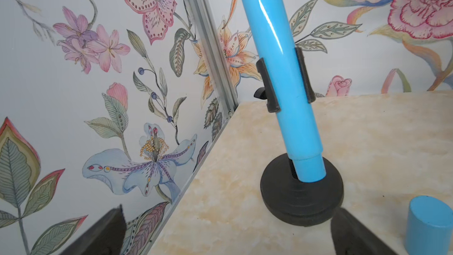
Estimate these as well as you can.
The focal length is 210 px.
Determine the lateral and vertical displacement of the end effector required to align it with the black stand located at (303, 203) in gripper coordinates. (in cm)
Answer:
Shift 9.4 cm to the right and 13.8 cm down.
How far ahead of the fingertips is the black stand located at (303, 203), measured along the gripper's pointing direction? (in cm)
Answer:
About 11.9 cm, forward only.
